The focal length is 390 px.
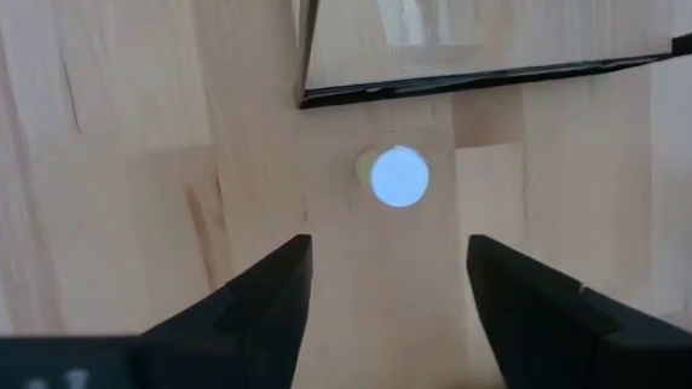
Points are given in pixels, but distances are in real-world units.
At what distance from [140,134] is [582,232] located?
27.9 centimetres

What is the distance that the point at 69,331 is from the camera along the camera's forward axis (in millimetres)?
224

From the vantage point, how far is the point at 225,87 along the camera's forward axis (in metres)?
0.215

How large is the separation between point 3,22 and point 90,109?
0.057 m

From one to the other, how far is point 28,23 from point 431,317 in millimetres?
277

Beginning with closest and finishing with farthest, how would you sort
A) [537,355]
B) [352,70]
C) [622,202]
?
[537,355] → [352,70] → [622,202]

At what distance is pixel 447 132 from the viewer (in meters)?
0.236

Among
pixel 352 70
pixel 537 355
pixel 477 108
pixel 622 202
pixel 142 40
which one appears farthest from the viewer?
pixel 622 202

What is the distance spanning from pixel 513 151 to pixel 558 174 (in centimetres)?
3.6

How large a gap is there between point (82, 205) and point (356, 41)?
170mm

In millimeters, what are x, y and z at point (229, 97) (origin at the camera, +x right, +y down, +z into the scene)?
(-64, -54, 216)

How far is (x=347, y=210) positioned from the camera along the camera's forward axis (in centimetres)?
23.4

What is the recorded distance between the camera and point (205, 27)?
0.210 meters

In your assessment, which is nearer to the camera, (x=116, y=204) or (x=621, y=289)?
(x=116, y=204)

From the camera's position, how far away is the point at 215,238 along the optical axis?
0.226 meters

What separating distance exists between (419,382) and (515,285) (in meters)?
0.207

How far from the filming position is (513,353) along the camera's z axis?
0.081m

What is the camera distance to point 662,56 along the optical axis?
19.8cm

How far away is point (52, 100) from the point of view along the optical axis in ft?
0.676

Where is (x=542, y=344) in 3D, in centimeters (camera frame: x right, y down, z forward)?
(3.6, 2.7, 7.1)

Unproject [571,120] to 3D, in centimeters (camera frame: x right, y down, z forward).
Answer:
(14.5, -4.8, 24.6)

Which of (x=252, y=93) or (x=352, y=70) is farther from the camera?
(x=252, y=93)

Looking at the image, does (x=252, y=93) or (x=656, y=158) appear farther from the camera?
(x=656, y=158)
